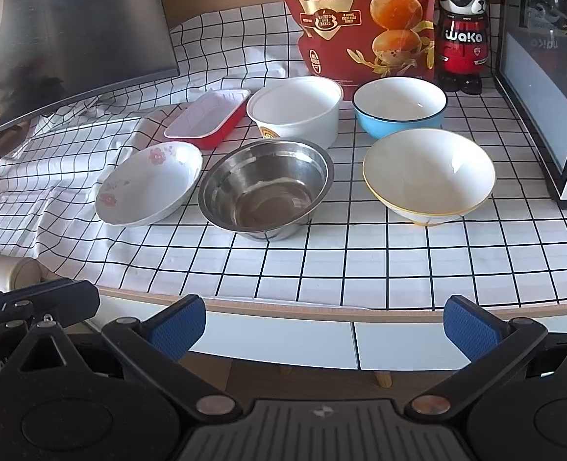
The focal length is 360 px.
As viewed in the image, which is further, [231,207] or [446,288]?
[231,207]

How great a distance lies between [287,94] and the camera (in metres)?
0.586

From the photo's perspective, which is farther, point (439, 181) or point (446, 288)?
point (439, 181)

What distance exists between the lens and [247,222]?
48.7 centimetres

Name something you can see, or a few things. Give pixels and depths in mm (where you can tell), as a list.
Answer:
- cloth (417, 268): 391 mm
- red rectangular dish (209, 116): 712 mm
- panda bottle (464, 28): 505 mm
- white tub (295, 114)
- floral plate (150, 182): 598 mm
- steel bowl (266, 190): 524 mm

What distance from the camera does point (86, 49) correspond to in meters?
0.683

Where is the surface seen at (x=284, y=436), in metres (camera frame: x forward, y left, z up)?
(0.051, 0.000, -0.032)

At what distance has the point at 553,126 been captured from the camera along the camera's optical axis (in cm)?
38.9

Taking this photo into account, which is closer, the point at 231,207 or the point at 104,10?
the point at 231,207

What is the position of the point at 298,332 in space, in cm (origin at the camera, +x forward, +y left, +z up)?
(41.0, -1.6, -11.6)

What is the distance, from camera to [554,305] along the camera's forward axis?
314mm

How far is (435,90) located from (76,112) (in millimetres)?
876

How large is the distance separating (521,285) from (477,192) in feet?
0.390

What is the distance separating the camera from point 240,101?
0.712 m

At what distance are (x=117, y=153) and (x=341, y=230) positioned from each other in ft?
1.504

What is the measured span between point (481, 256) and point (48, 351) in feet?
1.370

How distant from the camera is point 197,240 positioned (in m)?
0.492

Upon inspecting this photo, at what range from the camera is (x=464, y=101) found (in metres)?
0.589
